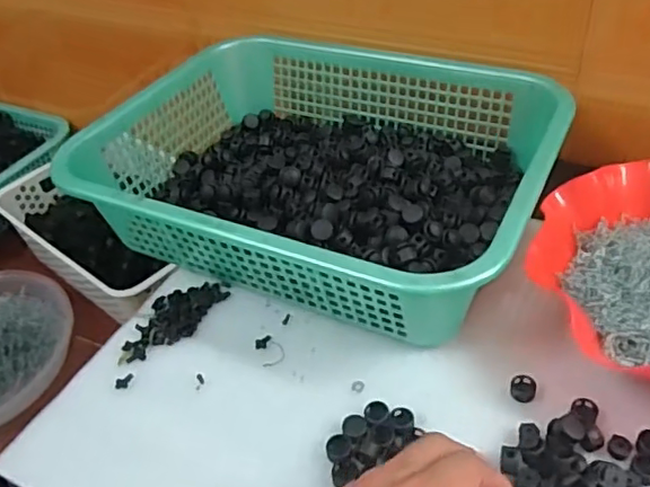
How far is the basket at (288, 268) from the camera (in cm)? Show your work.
Edges: (94, 121), (512, 259)
True span ≈ 39.3 cm
Span in pixels = √((512 − 94)² + (259 − 121)²) = 440 px
Focal length ≈ 630 px
Distance from the camera = focal length × true span / span in pixels = 630 × 39.3 / 440 = 56.3 cm
